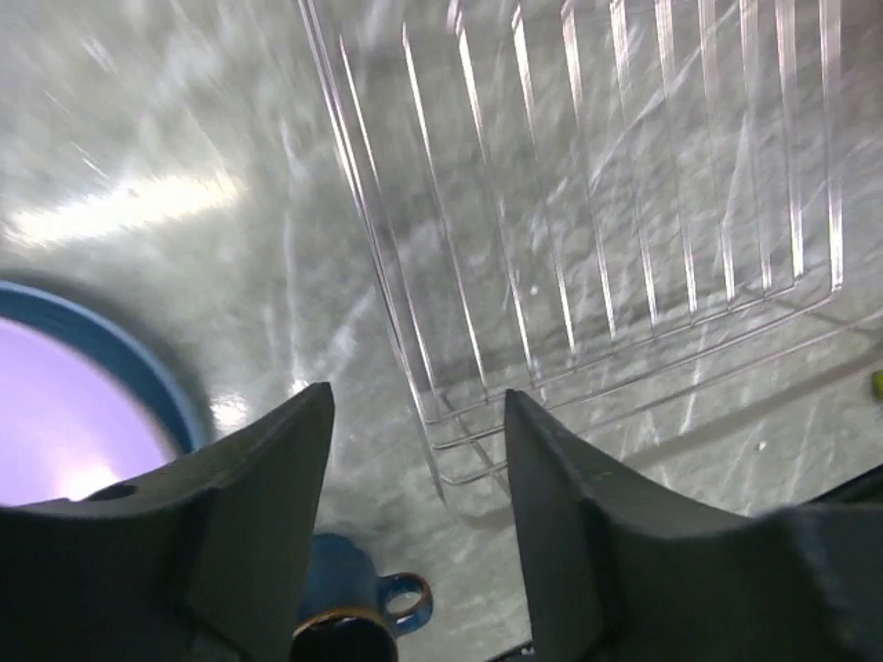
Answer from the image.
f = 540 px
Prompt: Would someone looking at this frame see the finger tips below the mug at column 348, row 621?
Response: No.

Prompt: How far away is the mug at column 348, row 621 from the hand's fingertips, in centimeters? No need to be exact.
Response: 17cm.

